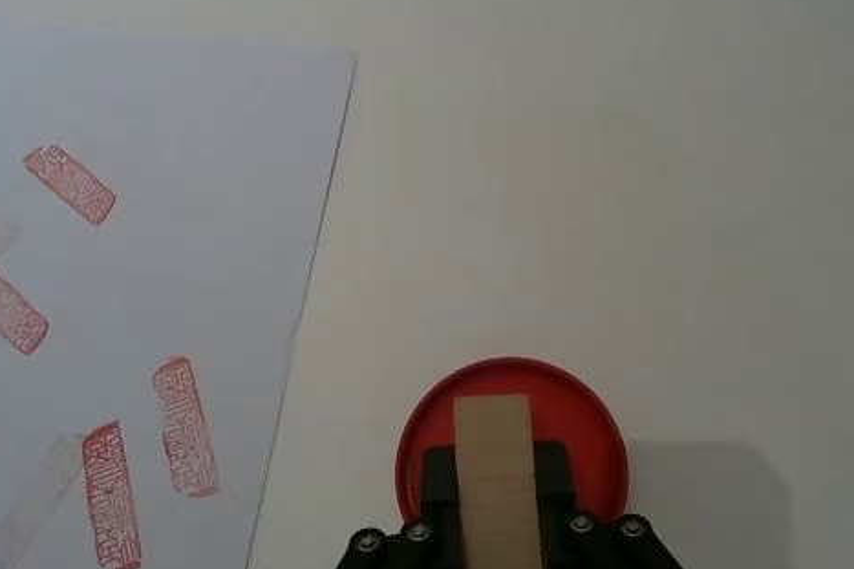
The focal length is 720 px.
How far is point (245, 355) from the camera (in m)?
0.220
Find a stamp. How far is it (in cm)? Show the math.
Pixel: (496, 496)
Endpoints: (460, 504), (536, 499)
Span in the image = √((536 − 460)² + (504 − 499)²) = 76 px
True span ≈ 1.7 cm
Distance = focal length × true span / span in the image = 720 × 1.7 / 76 = 16.1 cm
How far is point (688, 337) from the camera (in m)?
0.218
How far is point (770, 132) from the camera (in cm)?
24.1
